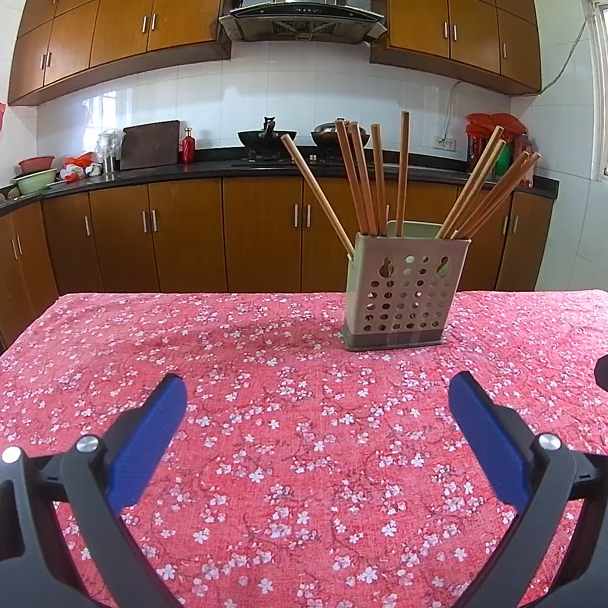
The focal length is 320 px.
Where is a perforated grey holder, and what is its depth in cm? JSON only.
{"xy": [402, 283], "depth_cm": 34.9}
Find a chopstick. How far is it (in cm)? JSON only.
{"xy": [284, 138], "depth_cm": 25.9}
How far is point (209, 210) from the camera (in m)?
1.43
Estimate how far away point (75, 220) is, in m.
1.35
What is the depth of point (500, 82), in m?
1.52
